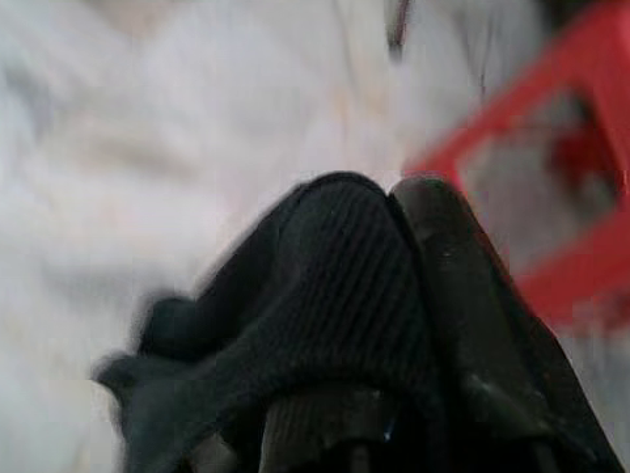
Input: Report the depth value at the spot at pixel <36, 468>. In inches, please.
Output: About 25.6 inches.
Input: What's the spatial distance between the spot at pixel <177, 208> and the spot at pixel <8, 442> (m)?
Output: About 0.374 metres.
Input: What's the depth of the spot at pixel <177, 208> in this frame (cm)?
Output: About 79.6 centimetres.
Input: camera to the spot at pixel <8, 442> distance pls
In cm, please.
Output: About 65.3 centimetres.
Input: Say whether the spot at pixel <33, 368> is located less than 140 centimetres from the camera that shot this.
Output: Yes.
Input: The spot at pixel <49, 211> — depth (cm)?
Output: About 75.0 centimetres.
